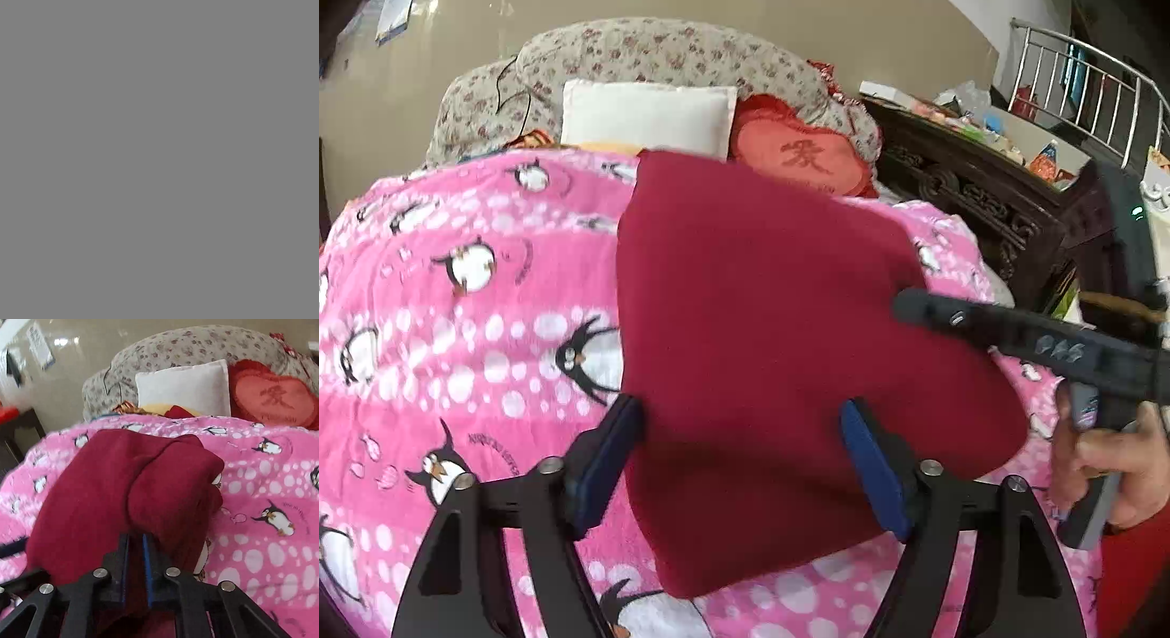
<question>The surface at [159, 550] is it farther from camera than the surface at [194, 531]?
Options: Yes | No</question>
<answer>No</answer>
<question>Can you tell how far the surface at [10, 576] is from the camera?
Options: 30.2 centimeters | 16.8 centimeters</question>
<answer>16.8 centimeters</answer>
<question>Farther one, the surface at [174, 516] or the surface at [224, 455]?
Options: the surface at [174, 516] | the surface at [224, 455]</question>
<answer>the surface at [224, 455]</answer>
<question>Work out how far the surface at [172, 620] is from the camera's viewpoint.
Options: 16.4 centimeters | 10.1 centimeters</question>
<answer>10.1 centimeters</answer>
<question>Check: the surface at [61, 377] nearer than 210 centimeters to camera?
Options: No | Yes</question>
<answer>Yes</answer>
